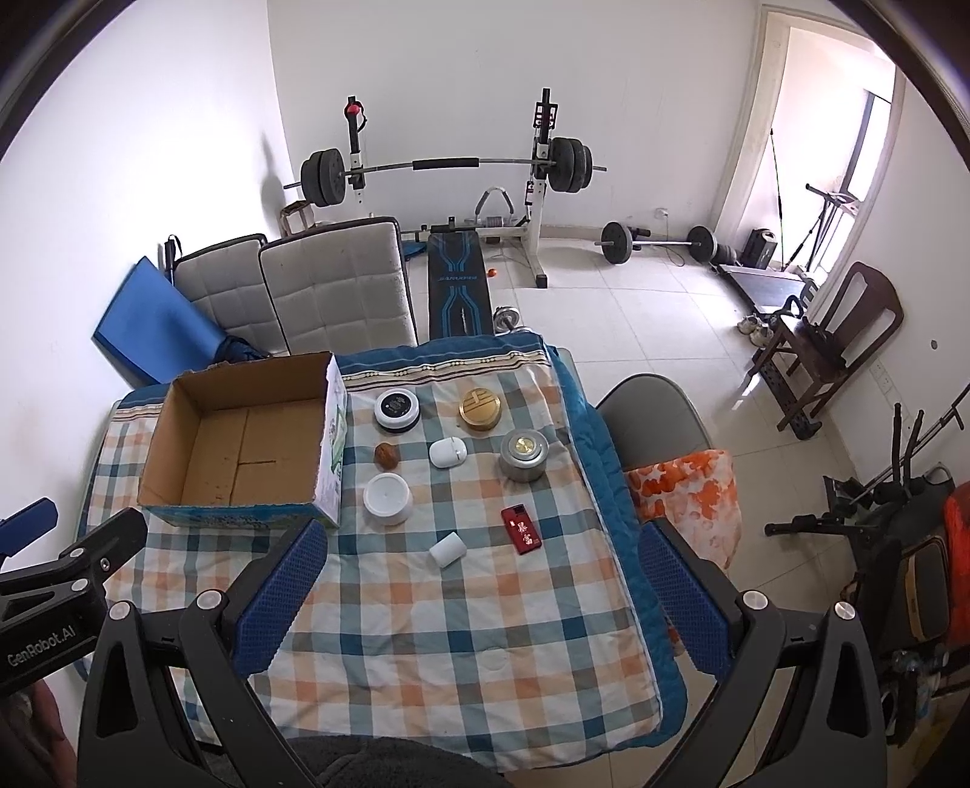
The distance separating the silver tin at pixel (524, 456) and the red box at pixel (521, 528) is roughly 10.1 centimetres.
The distance separating the white case at pixel (448, 452) and the black-and-white round jar at pixel (398, 409) is roughly 11.2 centimetres.
The distance separating the white round jar at pixel (388, 497) and the barbell rack at pixel (447, 163) is roughly 172.1 centimetres.
The distance separating the gold tin at pixel (481, 409) and the white cylinder at pixel (447, 548) is roughly 22.1 centimetres.
